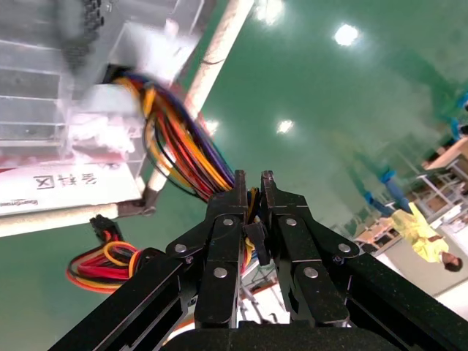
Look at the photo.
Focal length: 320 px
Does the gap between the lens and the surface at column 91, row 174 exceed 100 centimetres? No.
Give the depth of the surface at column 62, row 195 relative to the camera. The surface at column 62, row 195 sits about 44.4 centimetres away.
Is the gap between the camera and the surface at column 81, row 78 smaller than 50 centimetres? Yes.
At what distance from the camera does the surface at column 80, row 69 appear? Maybe 39.8 centimetres.
